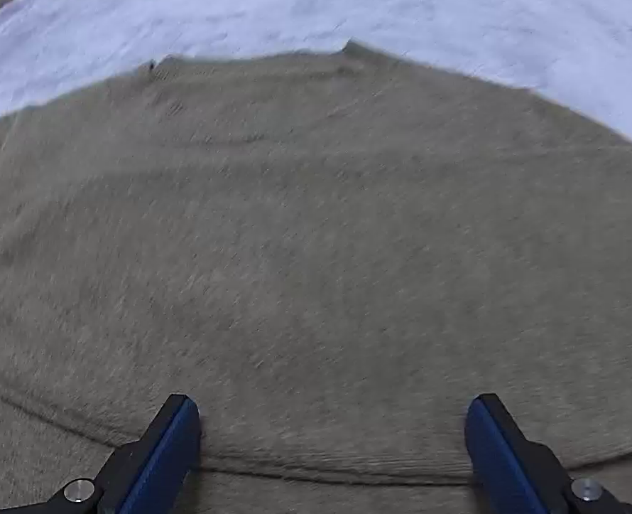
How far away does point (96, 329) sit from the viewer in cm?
13.8

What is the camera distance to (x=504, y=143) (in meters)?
0.189

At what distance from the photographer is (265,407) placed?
0.384ft

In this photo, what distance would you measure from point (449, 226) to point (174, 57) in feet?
0.719

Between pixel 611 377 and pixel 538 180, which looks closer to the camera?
pixel 611 377

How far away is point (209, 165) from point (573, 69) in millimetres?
247

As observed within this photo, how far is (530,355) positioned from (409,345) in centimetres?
4.0

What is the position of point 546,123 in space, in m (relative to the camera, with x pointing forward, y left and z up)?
(0.197, -0.119, 0.072)

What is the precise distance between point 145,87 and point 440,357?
233 mm

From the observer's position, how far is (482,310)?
5.35 inches

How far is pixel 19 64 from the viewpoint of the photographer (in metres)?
0.322

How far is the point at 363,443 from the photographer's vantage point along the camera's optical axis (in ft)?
0.360

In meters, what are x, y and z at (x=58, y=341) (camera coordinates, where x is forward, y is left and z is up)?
(0.136, 0.093, -0.029)

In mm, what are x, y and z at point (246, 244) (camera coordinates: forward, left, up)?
(158, 25, 5)

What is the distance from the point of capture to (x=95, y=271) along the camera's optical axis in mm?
156

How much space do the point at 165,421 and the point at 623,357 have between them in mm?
144

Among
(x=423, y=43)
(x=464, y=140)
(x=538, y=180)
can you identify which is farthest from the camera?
(x=423, y=43)

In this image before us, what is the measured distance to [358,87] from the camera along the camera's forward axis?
0.720 feet

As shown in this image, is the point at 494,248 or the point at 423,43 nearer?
the point at 494,248

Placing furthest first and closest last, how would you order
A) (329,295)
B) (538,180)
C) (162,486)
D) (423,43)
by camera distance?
1. (423,43)
2. (538,180)
3. (329,295)
4. (162,486)

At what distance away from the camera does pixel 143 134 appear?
0.216 metres

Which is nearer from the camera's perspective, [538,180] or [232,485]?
[232,485]

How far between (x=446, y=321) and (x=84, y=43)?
38.1 cm
